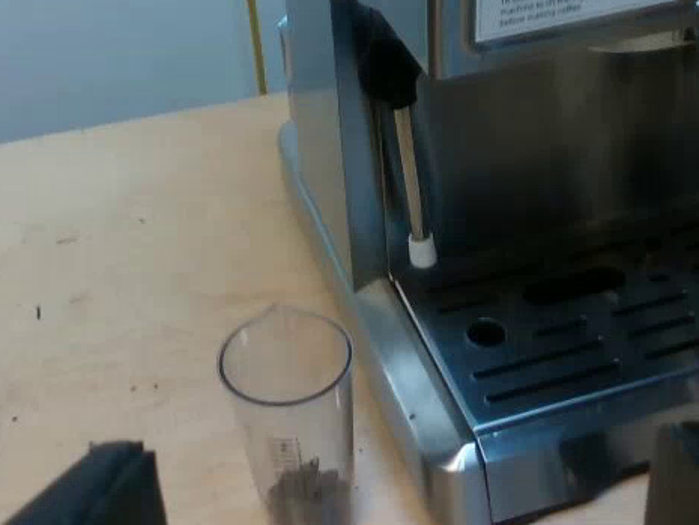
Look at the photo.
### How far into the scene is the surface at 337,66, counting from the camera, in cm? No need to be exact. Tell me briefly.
The estimated depth of the surface at 337,66 from the camera is 40 cm.

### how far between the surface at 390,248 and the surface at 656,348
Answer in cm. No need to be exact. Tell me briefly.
Taking depth into account, the surface at 390,248 and the surface at 656,348 are 14 cm apart.

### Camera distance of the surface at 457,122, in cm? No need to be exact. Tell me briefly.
The surface at 457,122 appears at a camera distance of 42 cm.

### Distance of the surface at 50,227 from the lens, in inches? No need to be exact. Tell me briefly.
Measured from the camera, the surface at 50,227 is 24 in away.

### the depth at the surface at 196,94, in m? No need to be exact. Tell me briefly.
Along the camera's viewing axis, the surface at 196,94 is 1.18 m out.

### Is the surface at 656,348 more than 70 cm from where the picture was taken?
No

